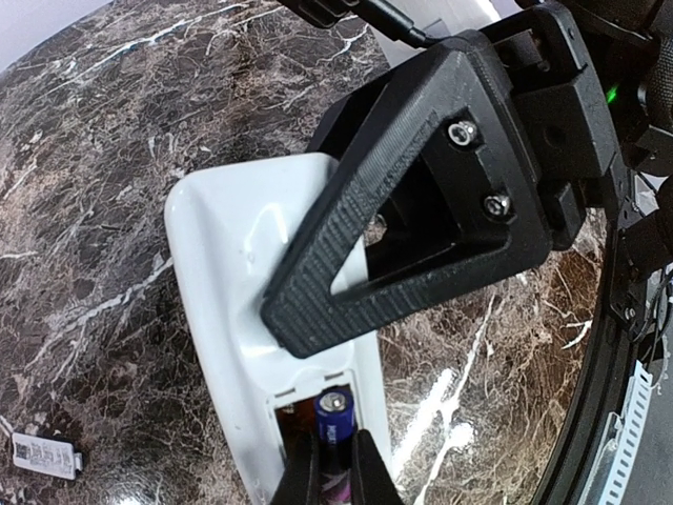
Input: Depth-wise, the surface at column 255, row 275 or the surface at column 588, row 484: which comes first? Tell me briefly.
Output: It looks like the surface at column 255, row 275 is nearer.
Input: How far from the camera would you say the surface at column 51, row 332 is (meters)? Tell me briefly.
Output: The surface at column 51, row 332 sits about 0.195 meters away.
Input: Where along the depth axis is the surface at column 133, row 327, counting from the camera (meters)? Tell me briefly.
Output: 0.211 meters, roughly.
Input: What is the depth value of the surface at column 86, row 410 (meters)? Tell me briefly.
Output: Looks like 0.182 meters.
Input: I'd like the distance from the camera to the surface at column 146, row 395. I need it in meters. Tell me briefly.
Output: Around 0.196 meters.
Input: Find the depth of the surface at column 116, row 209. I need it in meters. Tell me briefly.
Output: 0.241 meters from the camera.
